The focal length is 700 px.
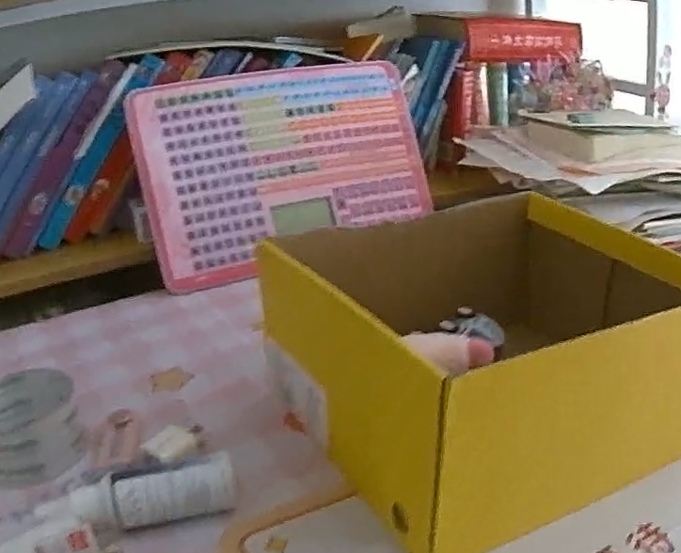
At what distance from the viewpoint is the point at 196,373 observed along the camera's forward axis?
1.760 ft

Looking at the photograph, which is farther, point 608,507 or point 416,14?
point 416,14

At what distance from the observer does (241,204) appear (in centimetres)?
71.3

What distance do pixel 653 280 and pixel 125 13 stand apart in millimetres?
694

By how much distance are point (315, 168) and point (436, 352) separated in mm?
397

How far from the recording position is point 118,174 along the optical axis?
726 mm

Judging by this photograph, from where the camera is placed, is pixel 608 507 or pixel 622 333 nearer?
pixel 622 333

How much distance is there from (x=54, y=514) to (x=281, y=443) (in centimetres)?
15.5

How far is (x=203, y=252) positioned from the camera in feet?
2.27

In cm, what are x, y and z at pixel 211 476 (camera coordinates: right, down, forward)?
(-7.2, 10.9, 37.1)

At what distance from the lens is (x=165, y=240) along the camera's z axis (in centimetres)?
67.7

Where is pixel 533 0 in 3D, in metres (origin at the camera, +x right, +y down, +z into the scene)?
(0.325, -0.480, 1.098)

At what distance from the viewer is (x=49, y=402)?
46.5 cm

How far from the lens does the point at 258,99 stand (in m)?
0.73

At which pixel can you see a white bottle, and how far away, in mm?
(162,495), 363 mm

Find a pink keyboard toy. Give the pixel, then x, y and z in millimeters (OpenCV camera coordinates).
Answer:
(279, 168), at (-62, -115, 734)

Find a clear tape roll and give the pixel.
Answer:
(23, 421)

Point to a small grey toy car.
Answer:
(473, 329)

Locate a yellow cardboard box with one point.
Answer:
(534, 434)

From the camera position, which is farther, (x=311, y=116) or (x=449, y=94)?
(x=449, y=94)

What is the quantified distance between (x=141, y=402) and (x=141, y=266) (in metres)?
0.34

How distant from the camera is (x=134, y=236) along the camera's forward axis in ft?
2.42
